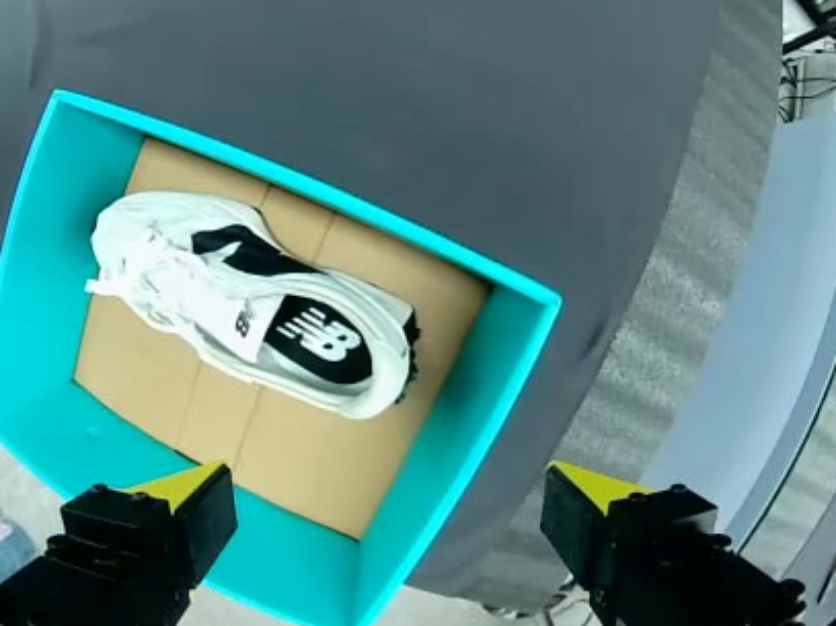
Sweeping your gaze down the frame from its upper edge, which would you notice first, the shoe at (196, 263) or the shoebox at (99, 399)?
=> the shoe
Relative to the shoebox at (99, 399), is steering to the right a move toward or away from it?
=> away from
